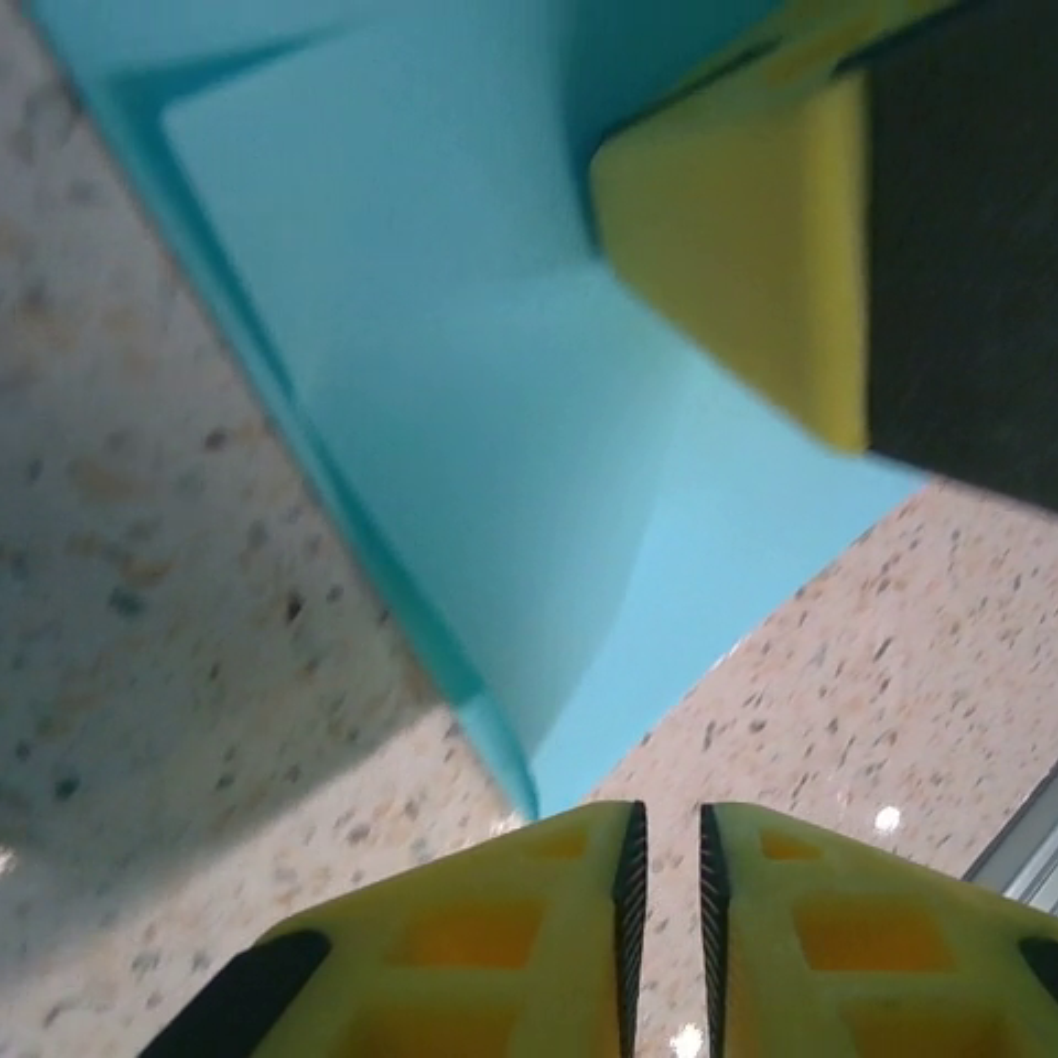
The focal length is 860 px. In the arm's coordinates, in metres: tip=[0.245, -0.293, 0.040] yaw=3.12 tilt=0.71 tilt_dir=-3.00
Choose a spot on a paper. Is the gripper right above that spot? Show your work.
Paper: pixel (463, 397)
Going straight down, the gripper lands at: (525, 720)
Error right in the picture ≈ -0.006 m
Error up in the picture ≈ 0.045 m
Picture right, in the arm's axes = (cos(yaw), sin(yaw)) = (cos(3.12), sin(3.12)) = (-1.000, 0.022)
Picture up, in the arm's axes = (-sin(yaw), cos(yaw)) = (-0.022, -1.000)
Move = error right × picture right + error up × picture up = -0.006 × (-1.000, 0.022) + 0.045 × (-0.022, -1.000) = (0.005, -0.045) m
New position = tip + move = (0.245, -0.293) + (0.005, -0.045) = (0.250, -0.338) m
Distance to move = √(0.005² + (-0.045)²) = 0.045 m
Lined up (within 0.02 m)? 0.045 ≥ 0.02, so no
